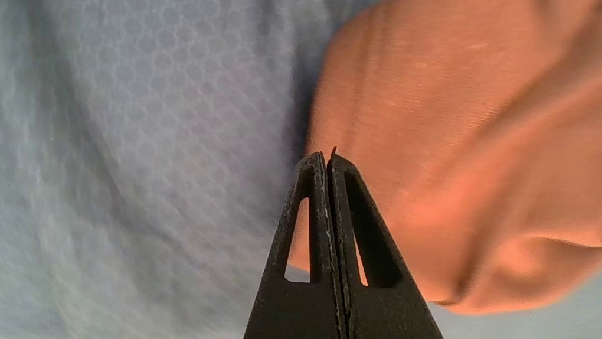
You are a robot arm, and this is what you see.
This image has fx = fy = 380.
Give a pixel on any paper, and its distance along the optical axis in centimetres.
This photo doesn't show any paper.
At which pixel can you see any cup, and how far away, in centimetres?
I can't find the cup in this picture.
